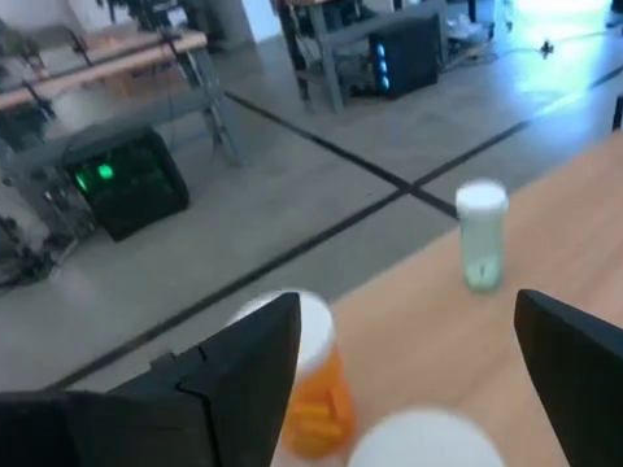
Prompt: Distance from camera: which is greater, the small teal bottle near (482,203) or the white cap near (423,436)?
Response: The small teal bottle

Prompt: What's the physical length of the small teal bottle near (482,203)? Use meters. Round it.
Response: 0.07 meters

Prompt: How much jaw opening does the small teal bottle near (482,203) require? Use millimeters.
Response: 23 millimeters

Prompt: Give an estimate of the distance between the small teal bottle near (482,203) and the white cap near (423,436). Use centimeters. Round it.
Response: 13 centimeters

